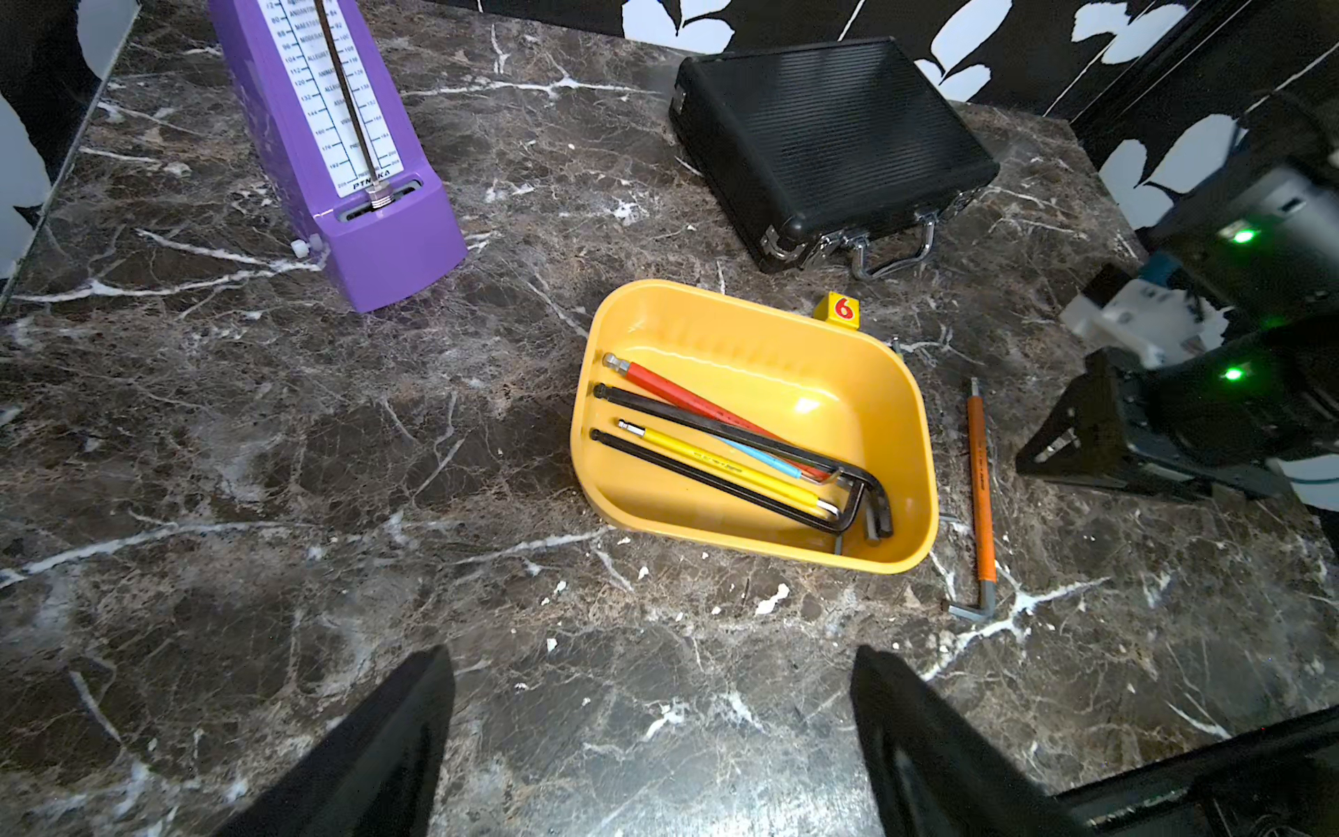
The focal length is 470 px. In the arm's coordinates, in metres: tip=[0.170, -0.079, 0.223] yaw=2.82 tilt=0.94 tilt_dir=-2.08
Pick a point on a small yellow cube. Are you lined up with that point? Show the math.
Small yellow cube: pixel (839, 309)
Going straight down, the gripper lands at: (575, 655)
Offset right in the image ~ 0.200 m
Offset up in the image ~ 0.244 m
Image right, in the arm's axes = (cos(yaw), sin(yaw)) = (cos(2.82), sin(2.82)) = (-0.949, 0.316)
Image up, in the arm's axes = (-sin(yaw), cos(yaw)) = (-0.316, -0.949)
Move = offset right * image right + offset up * image up = 0.200 * (-0.949, 0.316) + 0.244 * (-0.316, -0.949) = (-0.267, -0.168) m
New position = tip + move = (0.170, -0.079) + (-0.267, -0.168) = (-0.097, -0.247) m
Length of the move = sqrt((-0.267)**2 + (-0.168)**2) = 0.315 m
Lined up (within 0.02 m)? 0.315 >= 0.02, so no
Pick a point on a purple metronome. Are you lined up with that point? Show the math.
Purple metronome: pixel (341, 158)
Going straight down, the gripper lands at: (575, 655)
Offset right in the image ~ -0.157 m
Offset up in the image ~ 0.242 m
Image right, in the arm's axes = (cos(yaw), sin(yaw)) = (cos(2.82), sin(2.82)) = (-0.949, 0.316)
Image up, in the arm's axes = (-sin(yaw), cos(yaw)) = (-0.316, -0.949)
Move = offset right * image right + offset up * image up = -0.157 * (-0.949, 0.316) + 0.242 * (-0.316, -0.949) = (0.073, -0.279) m
New position = tip + move = (0.170, -0.079) + (0.073, -0.279) = (0.243, -0.358) m
Length of the move = sqrt(0.073**2 + (-0.279)**2) = 0.288 m
Lined up (within 0.02 m)? 0.288 >= 0.02, so no
